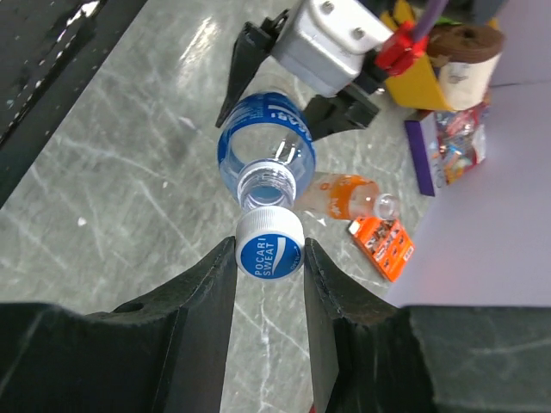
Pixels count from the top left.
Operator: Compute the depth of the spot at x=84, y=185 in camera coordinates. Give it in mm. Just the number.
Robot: 392
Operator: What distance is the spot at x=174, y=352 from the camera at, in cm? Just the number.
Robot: 6.6
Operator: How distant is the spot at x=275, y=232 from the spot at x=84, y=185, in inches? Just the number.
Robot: 13.5
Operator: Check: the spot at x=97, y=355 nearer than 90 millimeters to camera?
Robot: yes
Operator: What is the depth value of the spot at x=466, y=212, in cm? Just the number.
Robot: 76.6
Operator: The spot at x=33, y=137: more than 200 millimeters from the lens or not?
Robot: yes
